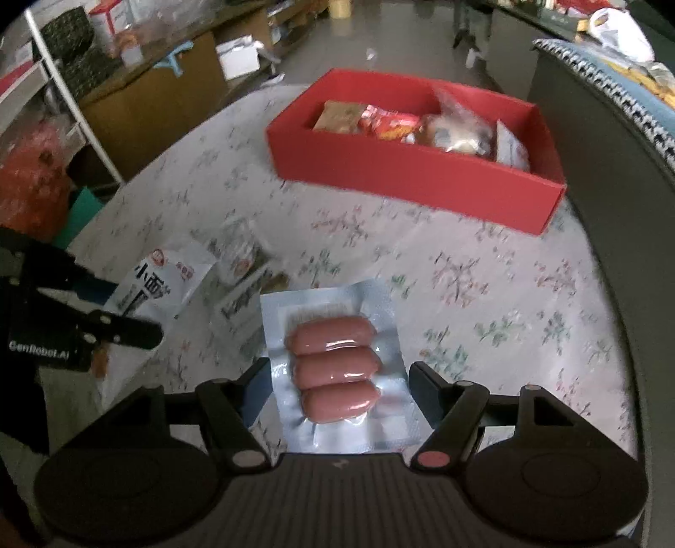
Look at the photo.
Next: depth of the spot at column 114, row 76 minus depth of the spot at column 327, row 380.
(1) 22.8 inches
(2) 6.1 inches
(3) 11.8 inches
(3) 11.8 inches

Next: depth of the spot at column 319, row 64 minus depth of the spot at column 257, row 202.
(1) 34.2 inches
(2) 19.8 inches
(1) 34.2 inches

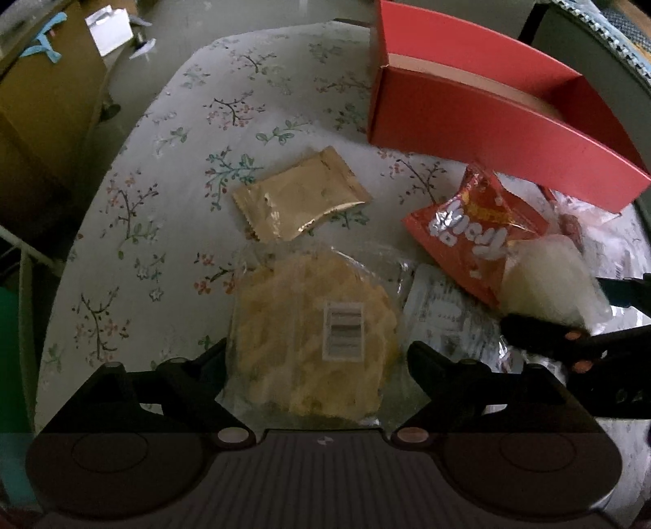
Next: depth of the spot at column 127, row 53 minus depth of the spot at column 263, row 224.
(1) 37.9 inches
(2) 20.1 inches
(2) 20.1 inches

